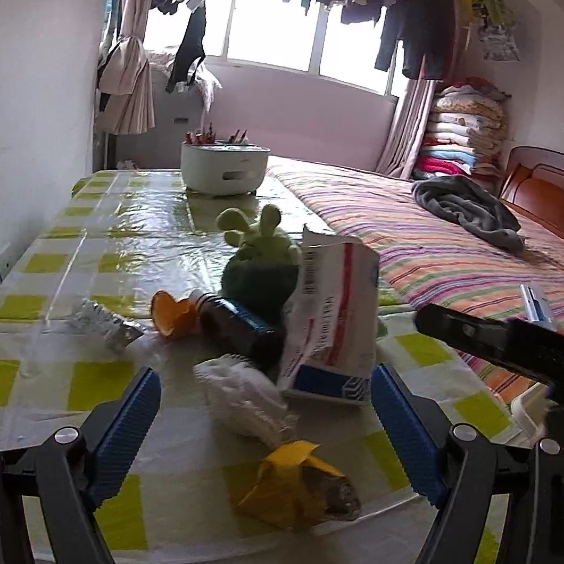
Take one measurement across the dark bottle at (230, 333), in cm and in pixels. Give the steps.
Real size ≈ 4.0 cm
Opposite edges: (222, 348), (246, 309)
Apparent size = √((246 - 222)² + (348 - 309)²) = 46 px
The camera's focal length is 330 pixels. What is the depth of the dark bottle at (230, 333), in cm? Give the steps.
Distance = focal length · real size / apparent size = 330 · 4.0 / 46 = 28.7 cm
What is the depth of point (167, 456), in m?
0.19
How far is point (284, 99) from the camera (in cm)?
239.5
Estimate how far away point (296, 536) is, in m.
0.15
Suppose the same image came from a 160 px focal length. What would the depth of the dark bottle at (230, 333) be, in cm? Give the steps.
Distance = focal length · real size / apparent size = 160 · 4.0 / 46 = 13.9 cm
